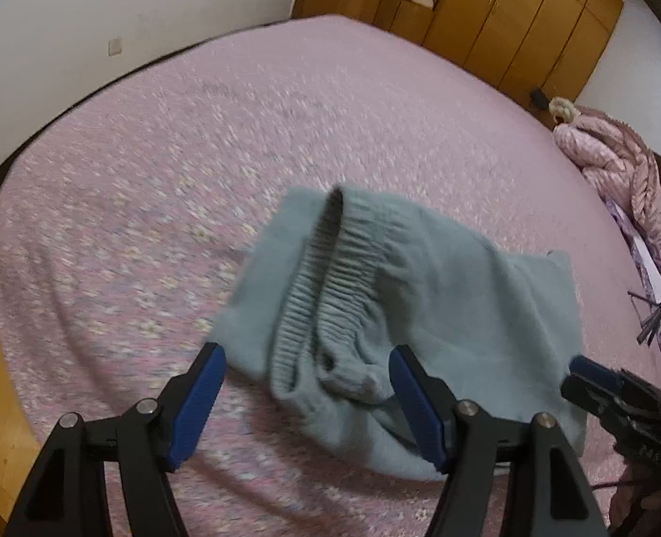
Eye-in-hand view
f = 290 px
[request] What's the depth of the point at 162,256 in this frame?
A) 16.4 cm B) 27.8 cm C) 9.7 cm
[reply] A)
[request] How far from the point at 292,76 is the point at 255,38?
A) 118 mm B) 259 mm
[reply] B)
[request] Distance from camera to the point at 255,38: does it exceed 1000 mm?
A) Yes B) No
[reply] B)
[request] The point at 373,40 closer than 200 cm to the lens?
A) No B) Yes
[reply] B)
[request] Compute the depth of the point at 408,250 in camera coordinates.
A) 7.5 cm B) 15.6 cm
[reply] B)
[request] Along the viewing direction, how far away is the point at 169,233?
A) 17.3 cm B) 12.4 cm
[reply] A)
